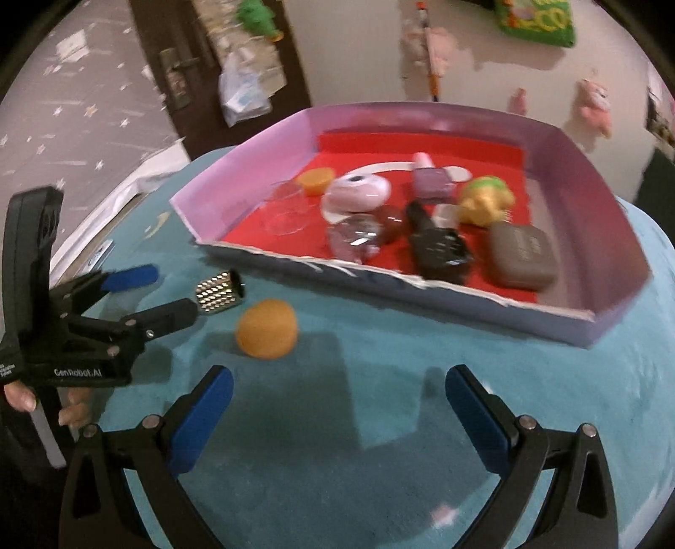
* **further back: the silver perforated cylinder @ x=220, y=294 or the surface at x=524, y=173:** surface at x=524, y=173
* **further back: the shallow box @ x=236, y=186 or the yellow-green toy @ x=485, y=203:** shallow box
* **further back: the surface at x=341, y=447 or the surface at x=408, y=212:** surface at x=408, y=212
* **further back: the surface at x=518, y=391 or the surface at x=349, y=142:** surface at x=349, y=142
